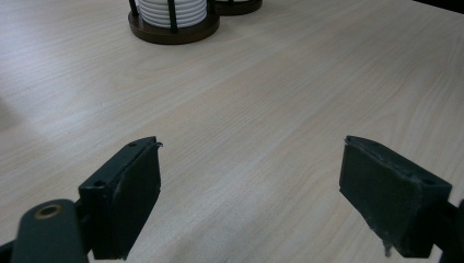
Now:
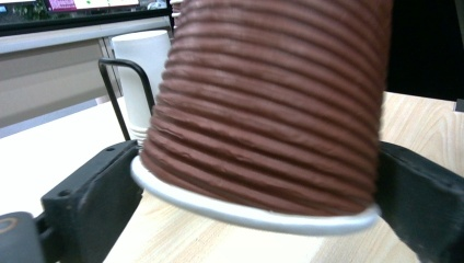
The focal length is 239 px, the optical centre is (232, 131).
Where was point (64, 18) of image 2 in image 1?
out of view
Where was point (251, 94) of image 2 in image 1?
out of view
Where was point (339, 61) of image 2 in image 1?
out of view
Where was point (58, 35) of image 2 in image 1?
out of view
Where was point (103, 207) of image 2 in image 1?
on the gripper
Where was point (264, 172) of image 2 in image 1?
out of view
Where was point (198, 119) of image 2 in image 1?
out of view
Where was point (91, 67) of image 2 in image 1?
out of view
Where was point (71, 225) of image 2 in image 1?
on the gripper
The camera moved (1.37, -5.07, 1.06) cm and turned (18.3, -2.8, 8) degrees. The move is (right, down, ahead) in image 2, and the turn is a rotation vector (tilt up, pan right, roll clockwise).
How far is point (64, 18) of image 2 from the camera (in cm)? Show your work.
Match in image 1: out of view, so can't triangulate
Depth ~ 117.3 cm
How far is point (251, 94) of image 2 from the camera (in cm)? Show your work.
Match in image 1: out of view, so can't triangulate
Depth ~ 5.9 cm
